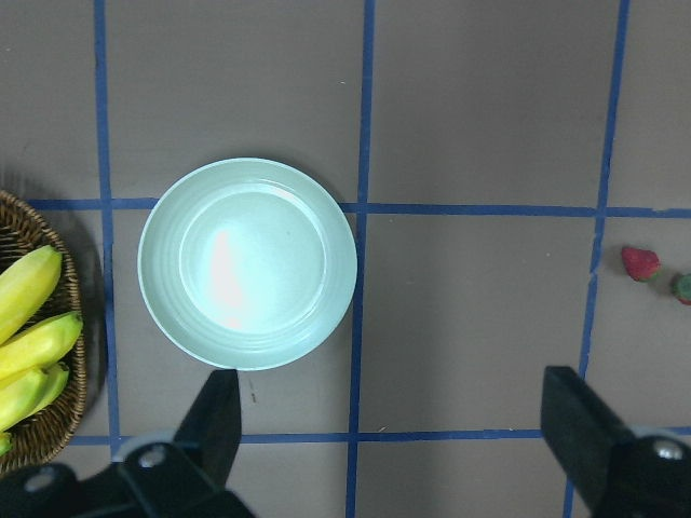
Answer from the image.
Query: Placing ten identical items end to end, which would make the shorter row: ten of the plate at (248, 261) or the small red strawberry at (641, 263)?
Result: The small red strawberry.
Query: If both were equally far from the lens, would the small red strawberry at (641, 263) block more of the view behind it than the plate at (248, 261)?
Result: No.
